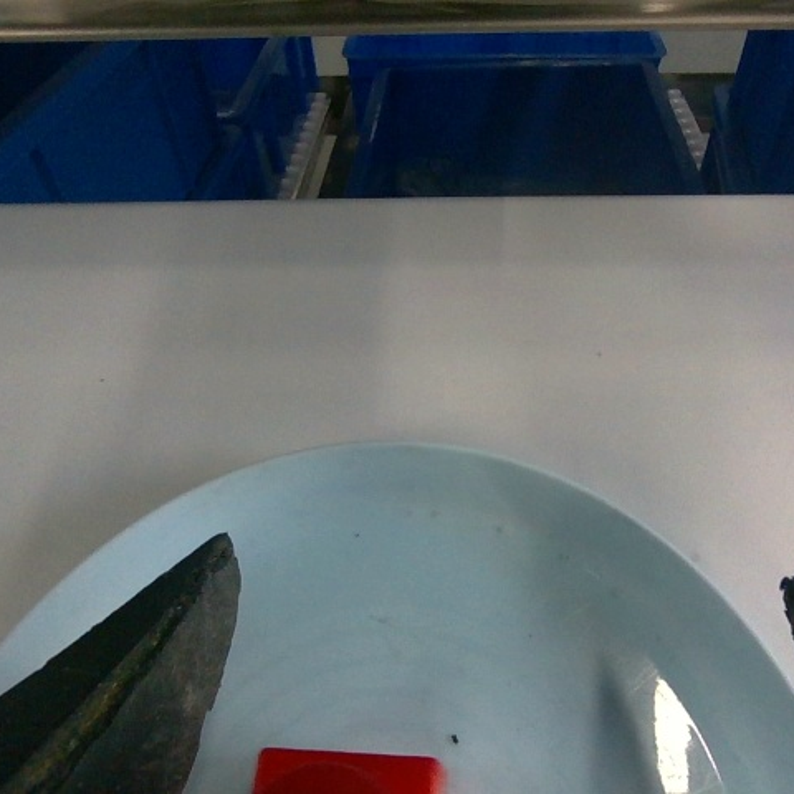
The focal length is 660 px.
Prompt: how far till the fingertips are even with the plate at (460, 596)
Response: 4.0 cm.

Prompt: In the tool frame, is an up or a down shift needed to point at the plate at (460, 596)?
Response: Down.

